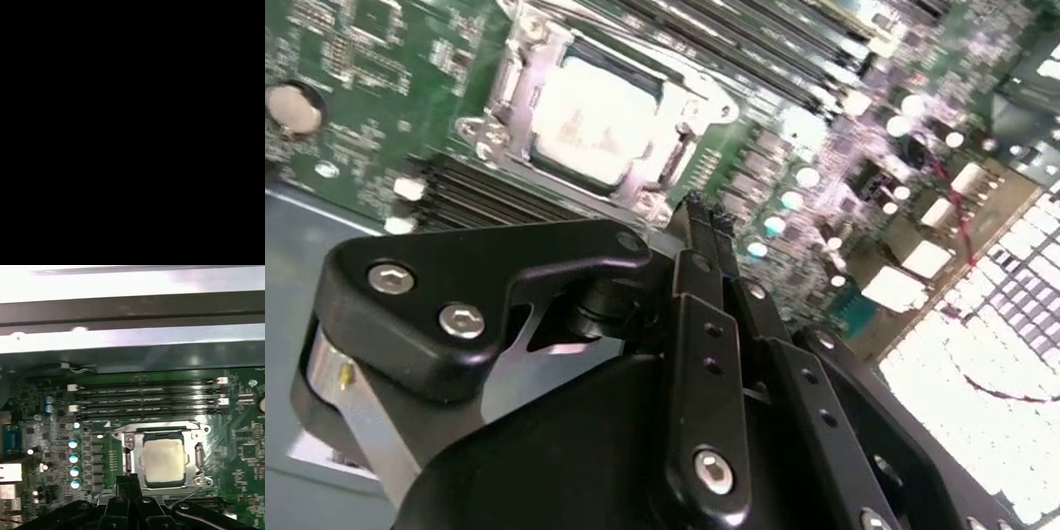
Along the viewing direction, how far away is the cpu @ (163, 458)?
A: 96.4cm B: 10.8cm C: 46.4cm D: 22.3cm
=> D: 22.3cm
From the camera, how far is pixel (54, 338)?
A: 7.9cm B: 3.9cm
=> A: 7.9cm
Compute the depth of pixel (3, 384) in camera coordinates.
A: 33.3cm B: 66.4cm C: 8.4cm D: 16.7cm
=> D: 16.7cm
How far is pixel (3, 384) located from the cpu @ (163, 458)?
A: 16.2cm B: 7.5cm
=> A: 16.2cm
